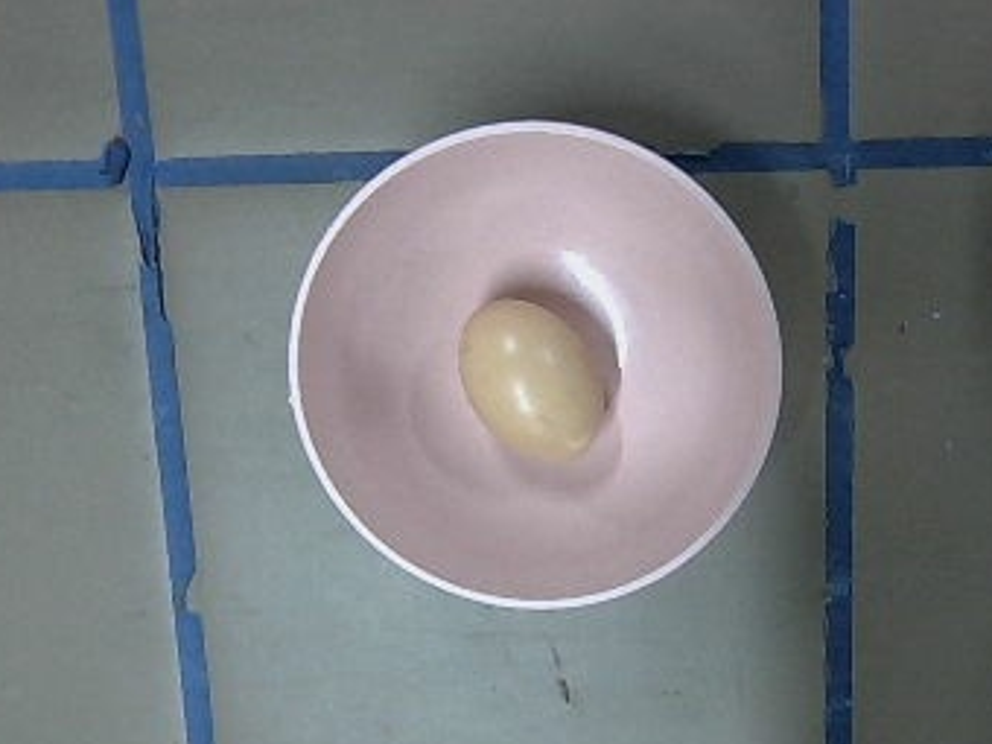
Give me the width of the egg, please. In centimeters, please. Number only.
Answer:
5.6
